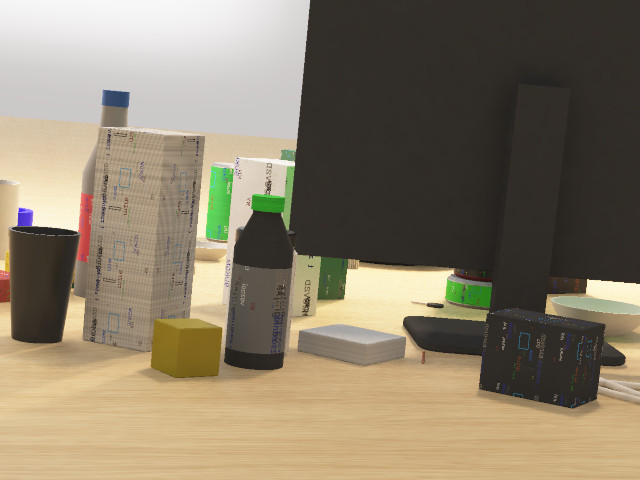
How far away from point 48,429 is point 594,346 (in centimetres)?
51.1

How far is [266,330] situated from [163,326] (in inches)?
3.94

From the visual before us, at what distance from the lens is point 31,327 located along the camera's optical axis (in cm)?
131.4

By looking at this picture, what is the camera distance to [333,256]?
1.53 meters

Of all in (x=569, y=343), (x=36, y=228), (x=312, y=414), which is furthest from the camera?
(x=36, y=228)

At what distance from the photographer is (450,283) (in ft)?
5.94

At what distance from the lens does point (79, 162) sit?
371.2 cm

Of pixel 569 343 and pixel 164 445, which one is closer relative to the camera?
pixel 164 445

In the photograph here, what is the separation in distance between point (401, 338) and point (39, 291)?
354 millimetres

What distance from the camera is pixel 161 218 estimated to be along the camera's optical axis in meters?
1.31

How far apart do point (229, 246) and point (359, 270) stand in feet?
1.51

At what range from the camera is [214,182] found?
223.7cm

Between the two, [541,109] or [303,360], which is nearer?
[303,360]

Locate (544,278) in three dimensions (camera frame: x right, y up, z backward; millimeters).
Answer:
(238, -41, -1520)

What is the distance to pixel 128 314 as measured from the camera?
1.33m

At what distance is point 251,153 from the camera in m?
4.94

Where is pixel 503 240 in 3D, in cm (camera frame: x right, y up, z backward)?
(19.3, -0.1, -151.2)
